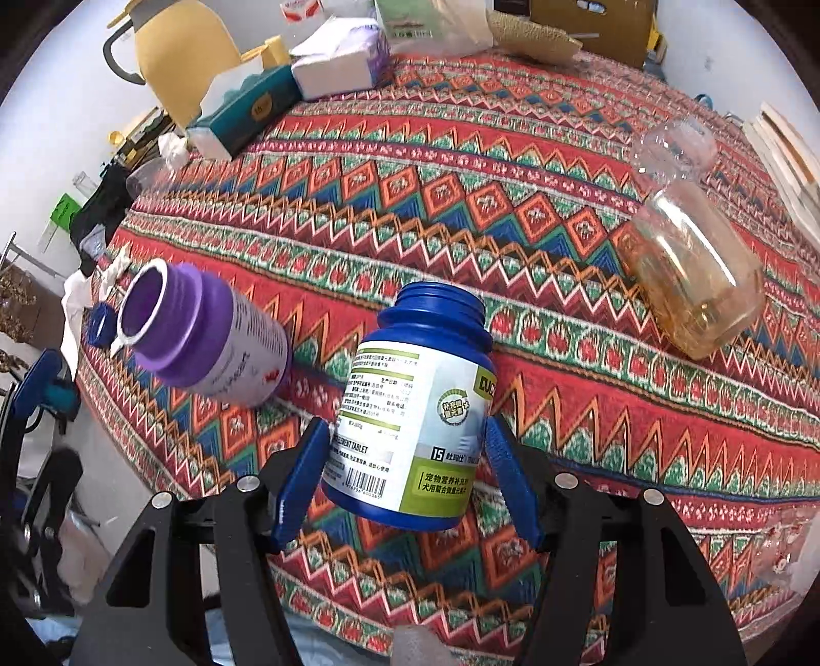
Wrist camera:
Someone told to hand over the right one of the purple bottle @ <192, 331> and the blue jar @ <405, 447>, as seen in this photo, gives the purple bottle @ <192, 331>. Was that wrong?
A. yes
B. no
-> A.
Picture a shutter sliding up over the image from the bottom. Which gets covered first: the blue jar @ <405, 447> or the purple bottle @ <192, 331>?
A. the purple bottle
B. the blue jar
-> B.
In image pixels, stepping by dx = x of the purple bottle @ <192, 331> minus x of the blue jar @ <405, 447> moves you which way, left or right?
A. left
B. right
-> A.
